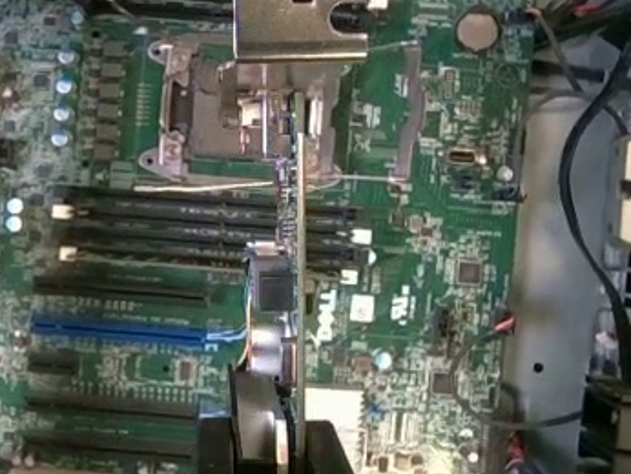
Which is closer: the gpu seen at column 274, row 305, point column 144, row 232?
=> The gpu seen at column 274, row 305.
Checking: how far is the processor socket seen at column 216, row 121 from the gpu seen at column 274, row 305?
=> 22.5 centimetres.
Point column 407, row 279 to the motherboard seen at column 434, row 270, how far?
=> 1.5 centimetres.
